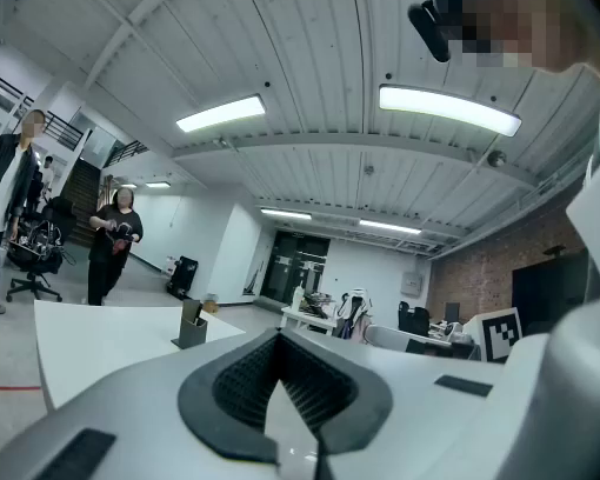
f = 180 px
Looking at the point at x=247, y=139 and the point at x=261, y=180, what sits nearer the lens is the point at x=247, y=139.
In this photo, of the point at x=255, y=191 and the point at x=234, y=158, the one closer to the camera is the point at x=234, y=158.
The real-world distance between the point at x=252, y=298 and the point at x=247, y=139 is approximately 4.21 m.
